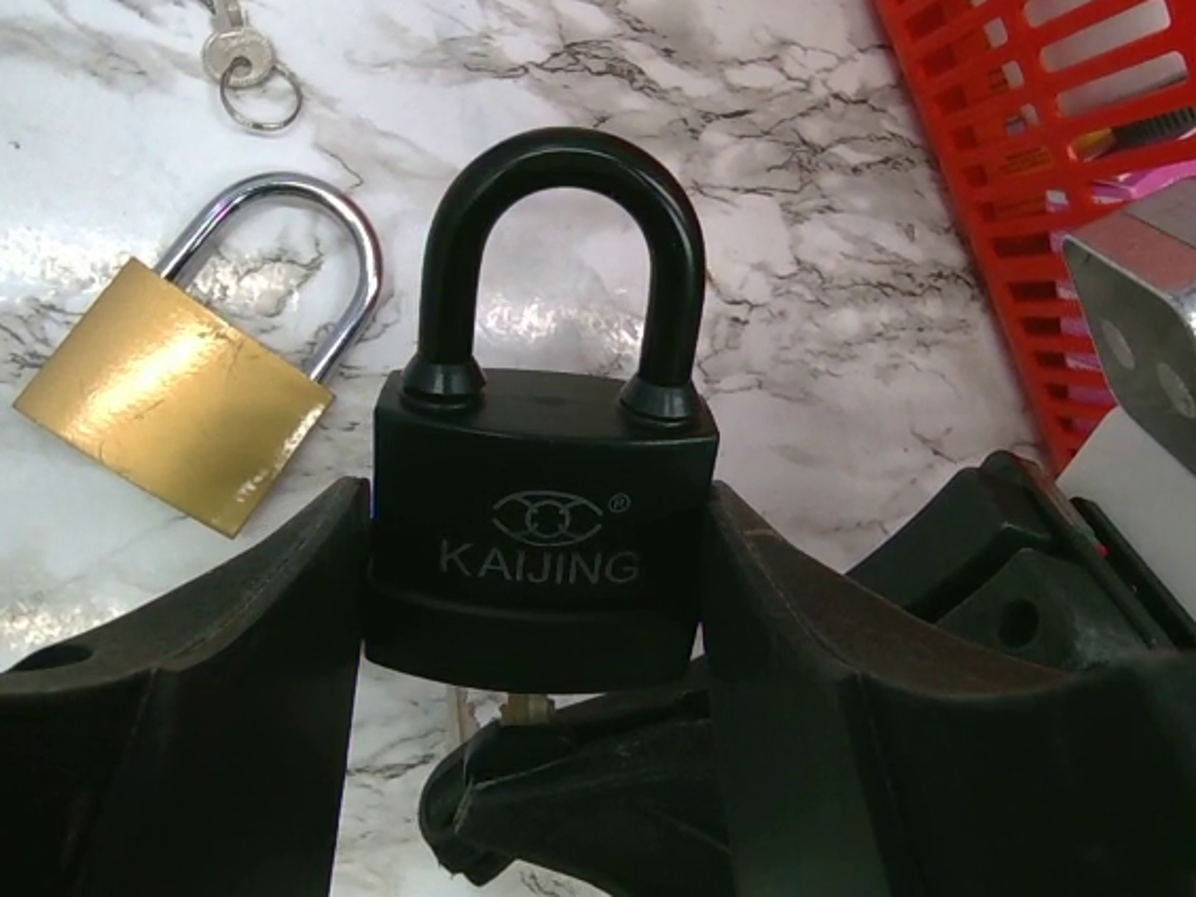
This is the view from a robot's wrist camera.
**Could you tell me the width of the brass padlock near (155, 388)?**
2.5in

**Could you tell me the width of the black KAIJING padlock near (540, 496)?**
2.0in

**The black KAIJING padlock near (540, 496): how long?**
About 3.4in.

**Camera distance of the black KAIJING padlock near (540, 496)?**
It's about 4.9in away.

